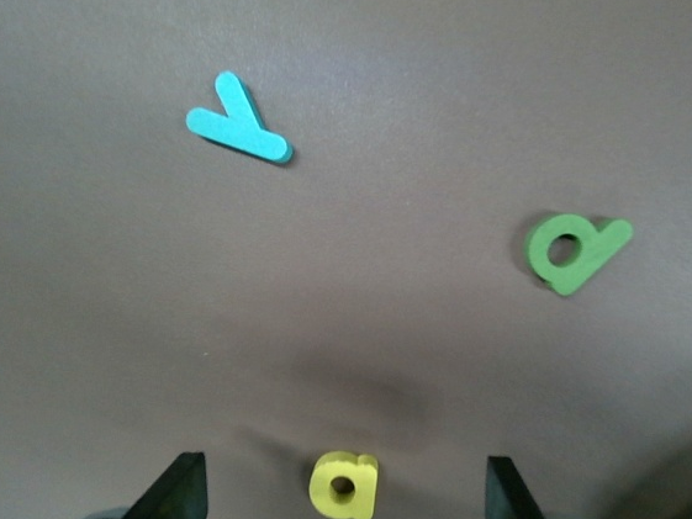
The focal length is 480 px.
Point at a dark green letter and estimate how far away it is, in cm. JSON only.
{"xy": [575, 253], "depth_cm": 16.2}
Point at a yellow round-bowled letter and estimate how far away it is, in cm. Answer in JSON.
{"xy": [344, 486], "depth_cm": 18.6}
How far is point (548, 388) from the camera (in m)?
0.175
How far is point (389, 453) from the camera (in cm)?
18.3
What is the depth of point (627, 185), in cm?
16.2
